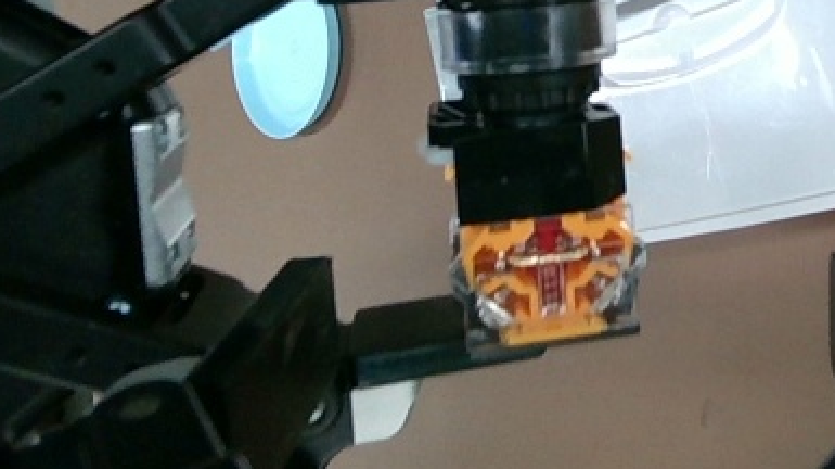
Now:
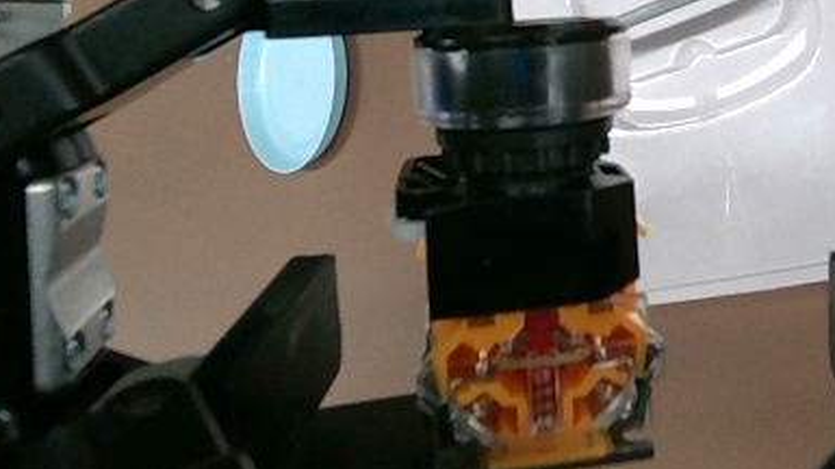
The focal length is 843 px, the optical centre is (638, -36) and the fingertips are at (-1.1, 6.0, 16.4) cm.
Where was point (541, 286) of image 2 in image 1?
[547, 198]
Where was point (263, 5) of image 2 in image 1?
out of view
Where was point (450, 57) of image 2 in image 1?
[467, 17]
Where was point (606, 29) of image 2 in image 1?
out of view
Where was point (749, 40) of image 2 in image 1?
[720, 4]
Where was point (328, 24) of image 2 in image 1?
out of view
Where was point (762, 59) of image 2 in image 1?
[732, 21]
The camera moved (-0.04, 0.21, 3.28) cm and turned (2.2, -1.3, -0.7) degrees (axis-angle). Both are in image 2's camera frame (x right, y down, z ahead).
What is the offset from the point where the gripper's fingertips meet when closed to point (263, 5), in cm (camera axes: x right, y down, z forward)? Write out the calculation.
In image 1: out of view, so can't triangulate
Depth ≈ 14.8 cm
Right of the camera = (x − centre x) × depth / focal length = (263 − 638) × 14.8 / 843 = -6.6 cm
Down from the camera = (y − centre y) × depth / focal length = (5 − (-36)) × 14.8 / 843 = 0.7 cm
Offset = (right, down, depth) − fingertips = (-6.6, 0.7, 14.8) − (-1.1, 6.0, 16.4) = (-5.5, -5.3, -1.6) cm
Would the fingertips close on that exact spot? no
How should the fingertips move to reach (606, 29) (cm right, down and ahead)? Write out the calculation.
In image 1: out of view, so can't triangulate
Depth ≈ 15.3 cm
Right of the camera = (x − centre x) × depth / focal length = (606 − 638) × 15.3 / 843 = -0.6 cm
Down from the camera = (y − centre y) × depth / focal length = (29 − (-36)) × 15.3 / 843 = 1.2 cm
Offset = (right, down, depth) − fingertips = (-0.6, 1.2, 15.3) − (-1.1, 6.0, 16.4) = (0.5, -4.8, -1.1) cm
Would the fingertips close on that exact spot? no
